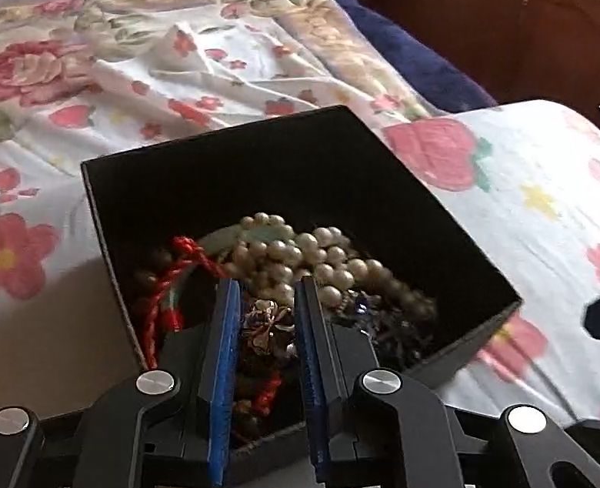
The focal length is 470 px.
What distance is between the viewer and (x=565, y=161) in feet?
1.06

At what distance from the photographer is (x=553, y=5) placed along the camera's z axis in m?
1.11

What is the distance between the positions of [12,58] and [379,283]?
945mm

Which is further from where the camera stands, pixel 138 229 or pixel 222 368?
pixel 138 229

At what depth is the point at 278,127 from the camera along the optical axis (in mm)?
208

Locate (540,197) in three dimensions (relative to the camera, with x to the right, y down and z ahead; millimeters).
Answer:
(163, -26, 290)

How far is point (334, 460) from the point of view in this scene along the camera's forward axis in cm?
7.2

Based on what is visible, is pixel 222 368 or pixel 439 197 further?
pixel 439 197

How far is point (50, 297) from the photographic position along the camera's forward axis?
0.19 metres

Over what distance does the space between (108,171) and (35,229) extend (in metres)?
0.07

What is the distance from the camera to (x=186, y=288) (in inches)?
7.32

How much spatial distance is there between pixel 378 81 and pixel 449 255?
778 millimetres

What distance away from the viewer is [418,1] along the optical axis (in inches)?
60.78

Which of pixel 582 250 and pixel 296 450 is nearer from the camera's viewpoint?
pixel 296 450

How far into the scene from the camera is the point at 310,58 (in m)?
0.90

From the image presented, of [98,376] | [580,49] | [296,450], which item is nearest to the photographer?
[296,450]

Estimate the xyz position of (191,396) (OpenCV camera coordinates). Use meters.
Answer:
(-0.020, 0.029, 0.084)

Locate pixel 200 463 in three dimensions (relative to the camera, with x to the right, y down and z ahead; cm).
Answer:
(-1.6, 3.7, 7.2)

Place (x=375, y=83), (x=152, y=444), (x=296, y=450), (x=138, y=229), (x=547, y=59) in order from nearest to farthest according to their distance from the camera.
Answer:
(x=152, y=444), (x=296, y=450), (x=138, y=229), (x=375, y=83), (x=547, y=59)

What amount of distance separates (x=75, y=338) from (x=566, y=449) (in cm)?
18.5

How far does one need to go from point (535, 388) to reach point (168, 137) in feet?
2.03

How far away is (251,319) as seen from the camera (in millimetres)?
169

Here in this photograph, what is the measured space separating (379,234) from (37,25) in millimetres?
1051
